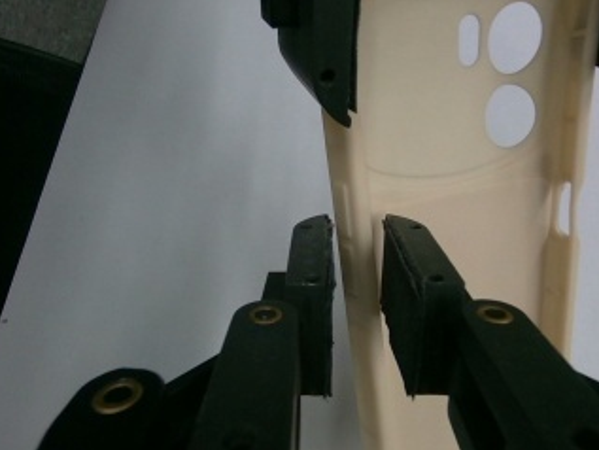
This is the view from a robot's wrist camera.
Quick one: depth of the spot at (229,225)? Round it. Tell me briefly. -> Somewhere near 19 centimetres.
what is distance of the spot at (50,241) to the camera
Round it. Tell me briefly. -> Approximately 16 centimetres.
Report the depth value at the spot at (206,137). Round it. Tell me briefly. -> Approximately 20 centimetres.
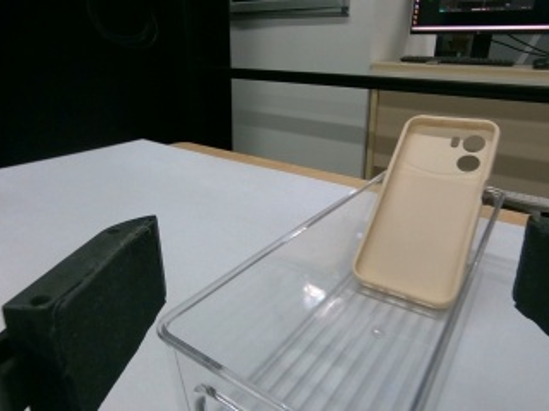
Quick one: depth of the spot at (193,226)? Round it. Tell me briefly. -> Somewhere near 39 centimetres.
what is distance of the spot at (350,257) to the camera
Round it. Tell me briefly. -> Approximately 30 centimetres.
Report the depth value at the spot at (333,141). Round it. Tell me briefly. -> Approximately 163 centimetres.
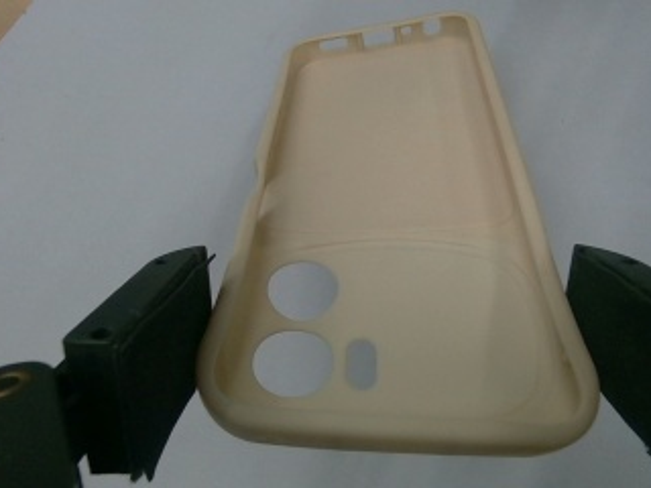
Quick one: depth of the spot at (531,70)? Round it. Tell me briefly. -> Somewhere near 21 centimetres.
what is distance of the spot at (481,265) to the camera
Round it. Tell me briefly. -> Approximately 10 centimetres.
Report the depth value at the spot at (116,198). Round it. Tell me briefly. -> Approximately 26 centimetres.
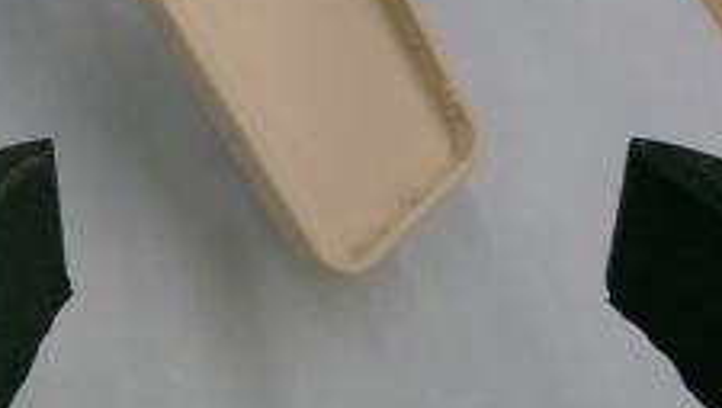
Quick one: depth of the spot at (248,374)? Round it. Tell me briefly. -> Somewhere near 21 centimetres.
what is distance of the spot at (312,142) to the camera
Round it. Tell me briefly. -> Approximately 20 centimetres.
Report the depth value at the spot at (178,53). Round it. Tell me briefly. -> Approximately 17 centimetres.
